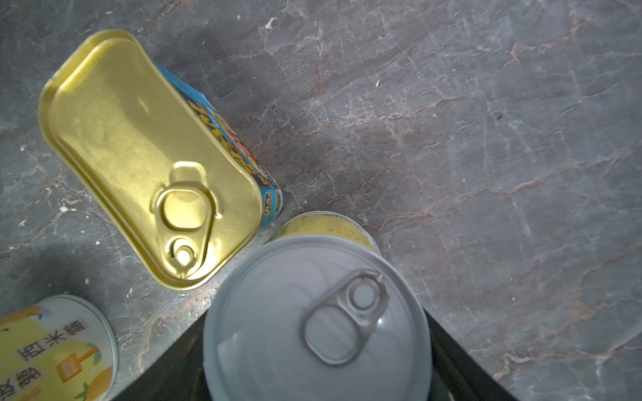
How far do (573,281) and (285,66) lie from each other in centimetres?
19.9

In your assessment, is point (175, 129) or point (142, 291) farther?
point (142, 291)

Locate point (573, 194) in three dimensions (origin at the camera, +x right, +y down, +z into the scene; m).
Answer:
(0.142, 0.002, 0.123)

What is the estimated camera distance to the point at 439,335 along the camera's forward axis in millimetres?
75

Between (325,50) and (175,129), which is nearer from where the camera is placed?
(175,129)

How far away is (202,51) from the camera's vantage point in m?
0.138

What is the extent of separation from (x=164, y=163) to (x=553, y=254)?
0.200 m

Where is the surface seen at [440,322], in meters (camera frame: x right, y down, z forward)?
(0.072, 0.071, 0.130)

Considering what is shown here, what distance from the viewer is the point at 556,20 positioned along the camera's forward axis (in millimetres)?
122

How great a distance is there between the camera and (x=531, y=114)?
0.124m

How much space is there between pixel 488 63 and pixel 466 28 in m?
0.022

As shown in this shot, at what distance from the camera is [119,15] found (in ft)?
0.468

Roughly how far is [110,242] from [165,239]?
0.306ft

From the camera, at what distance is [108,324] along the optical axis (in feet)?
0.484

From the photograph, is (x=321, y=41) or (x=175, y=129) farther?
(x=321, y=41)

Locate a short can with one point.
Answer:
[316,322]

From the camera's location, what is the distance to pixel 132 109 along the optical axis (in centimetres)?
9.2

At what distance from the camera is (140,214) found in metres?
0.092
